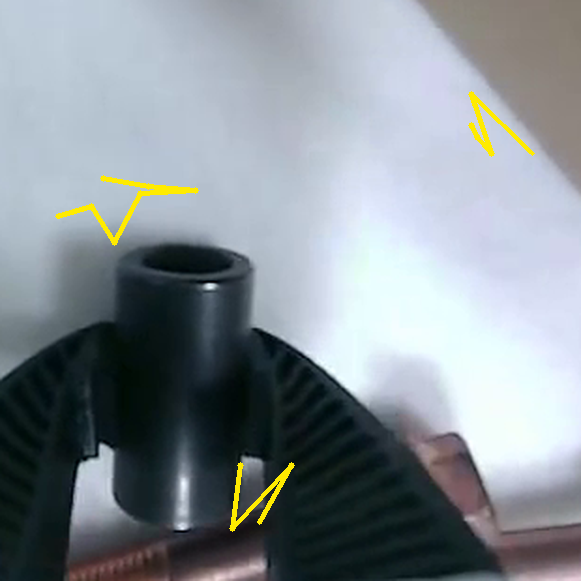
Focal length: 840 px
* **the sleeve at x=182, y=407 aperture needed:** 0.02 m
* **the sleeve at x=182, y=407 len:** 0.04 m
